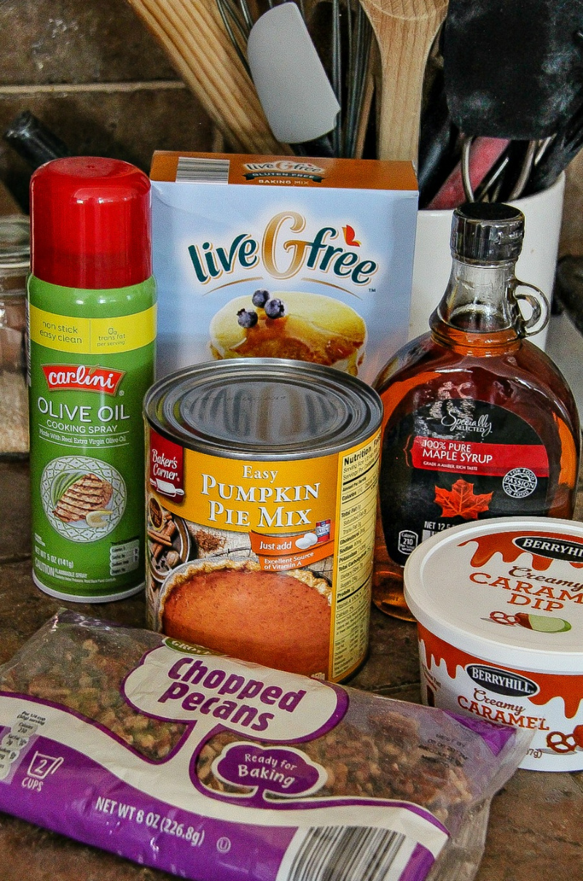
**From the camera, how far is the metal can lid @ [264, 409]? Tell me briefly.**
Roughly 684 mm from the viewpoint.

**Along the viewing direction, how far away is the red plastic cap on spray can @ [91, 223]? Answer in a sentence.**
I'd estimate 674 mm.

**Less than 500 mm between the lens and the surface at [258, 131]?**
no

**What is the depth value of the gluten-free baking mix box? Tell me briefly.**
Estimated at 756 mm.

**What's the depth of the olive oil cooking spray can @ [88, 375] in this frame? Answer in a sentence.**
I'd estimate 702 mm.

**How far does the surface at [319, 525] lie from the point of view of this shot? Tell me briefly.**
659 mm, roughly.

**How far off is the surface at [527, 361] from whoever took this picture? Tell me briefly.**
Estimated at 718 mm.

**From the metal can lid @ [264, 409], how far is the red plastic cap on spray can @ [91, 223]? Tell me briefly.**
About 109 mm apart.

